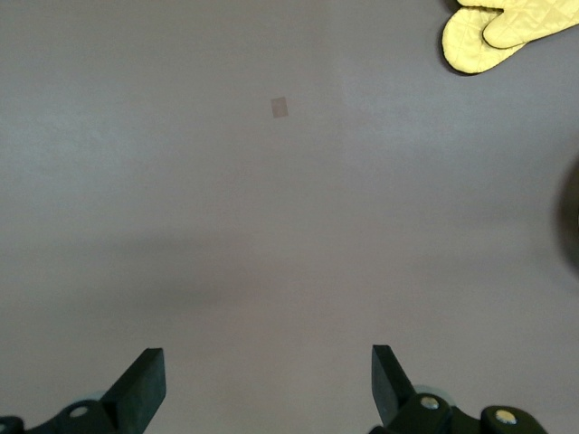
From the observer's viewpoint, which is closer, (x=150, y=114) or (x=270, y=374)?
(x=150, y=114)

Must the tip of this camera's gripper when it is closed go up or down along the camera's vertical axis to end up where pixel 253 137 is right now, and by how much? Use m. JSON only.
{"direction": "up", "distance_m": 0.195}

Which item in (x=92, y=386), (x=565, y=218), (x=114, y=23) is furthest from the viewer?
(x=92, y=386)

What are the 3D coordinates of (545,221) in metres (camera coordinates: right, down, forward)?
(0.426, 0.000, 0.586)

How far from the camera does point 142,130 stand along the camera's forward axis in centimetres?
55.6

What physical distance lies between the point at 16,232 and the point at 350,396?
0.640m

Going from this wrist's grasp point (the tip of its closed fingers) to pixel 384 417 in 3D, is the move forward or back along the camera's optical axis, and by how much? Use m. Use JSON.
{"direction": "back", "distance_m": 0.034}

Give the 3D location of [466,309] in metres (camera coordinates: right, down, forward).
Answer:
(0.304, 0.155, 0.608)

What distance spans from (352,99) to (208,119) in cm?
23.0

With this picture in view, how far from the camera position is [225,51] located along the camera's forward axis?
0.540m

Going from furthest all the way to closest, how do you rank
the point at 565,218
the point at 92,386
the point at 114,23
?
the point at 92,386 → the point at 565,218 → the point at 114,23

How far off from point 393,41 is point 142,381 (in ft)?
1.884

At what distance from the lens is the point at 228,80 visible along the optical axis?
54.7cm

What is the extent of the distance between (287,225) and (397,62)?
310mm

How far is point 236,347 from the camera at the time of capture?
0.614m

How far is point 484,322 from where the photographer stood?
24.11 inches

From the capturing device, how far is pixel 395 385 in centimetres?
11.5

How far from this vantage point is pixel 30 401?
24.64 inches

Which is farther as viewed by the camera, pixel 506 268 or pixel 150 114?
pixel 506 268

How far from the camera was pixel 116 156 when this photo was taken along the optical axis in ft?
1.844

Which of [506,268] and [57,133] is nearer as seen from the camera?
[57,133]

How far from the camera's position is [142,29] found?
0.534m

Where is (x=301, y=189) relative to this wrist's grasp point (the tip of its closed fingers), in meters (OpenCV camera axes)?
(0.026, -0.114, 0.408)

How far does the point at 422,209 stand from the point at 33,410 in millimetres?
773

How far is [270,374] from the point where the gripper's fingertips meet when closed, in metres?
0.506

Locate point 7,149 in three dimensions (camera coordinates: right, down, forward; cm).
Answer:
(-45.7, -11.5, 55.8)

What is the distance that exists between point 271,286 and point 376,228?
0.202 m
